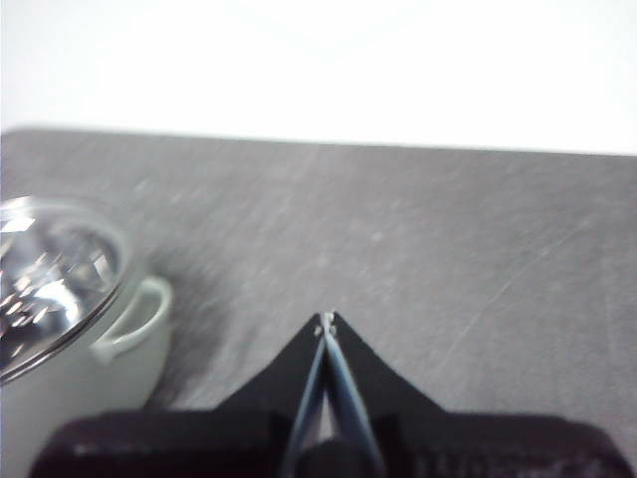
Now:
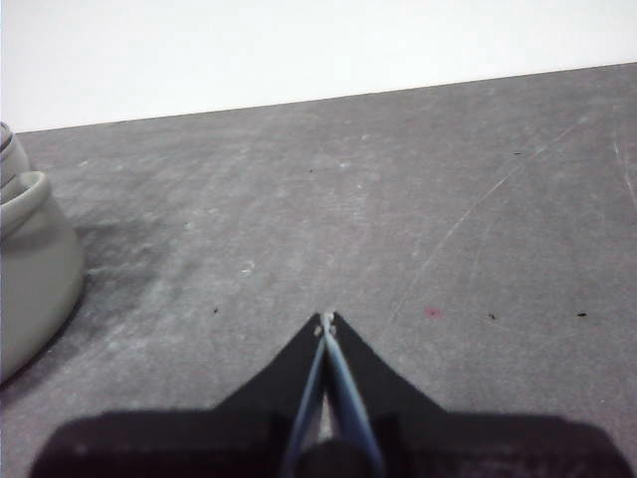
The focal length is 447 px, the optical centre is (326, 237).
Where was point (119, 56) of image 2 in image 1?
[174, 79]
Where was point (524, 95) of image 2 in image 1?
[539, 179]
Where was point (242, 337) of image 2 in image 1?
hidden
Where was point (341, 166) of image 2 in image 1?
[374, 238]
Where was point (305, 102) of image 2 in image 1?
[341, 144]
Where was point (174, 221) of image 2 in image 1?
[231, 276]
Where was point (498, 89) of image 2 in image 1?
[517, 166]
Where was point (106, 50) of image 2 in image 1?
[162, 72]
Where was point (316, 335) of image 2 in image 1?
on the gripper
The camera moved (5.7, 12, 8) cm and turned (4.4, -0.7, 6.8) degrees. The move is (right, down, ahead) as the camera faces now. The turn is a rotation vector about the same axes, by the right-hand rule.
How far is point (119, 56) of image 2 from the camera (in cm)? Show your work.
Same point in image 1: (174, 79)
Lens distortion: small
Without the rotation = (174, 79) rotated by (-4.4, 0.7, -6.8) degrees = (168, 135)
Parallax in y = 135 - 56 = 79 px
Pixels from centre = 135 - 237 = -102 px
Depth = (focal length · move down - pixels from centre · move ahead) / parallax = (447 · 12 - (-102) · 8) / 79 = (5364 - (-816)) / 79 = 6180 / 79 = 78.2 cm
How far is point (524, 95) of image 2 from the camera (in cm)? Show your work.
Same point in image 1: (539, 179)
Lens distortion: small
Without the rotation = (539, 179) rotated by (-4.4, 0.7, -6.8) degrees = (537, 188)
Parallax in y = 188 - 95 = 93 px
Pixels from centre = 188 - 237 = -49 px
Depth = (focal length · move down - pixels from centre · move ahead) / parallax = (447 · 12 - (-49) · 8) / 93 = (5364 - (-392)) / 93 = 5756 / 93 = 61.9 cm
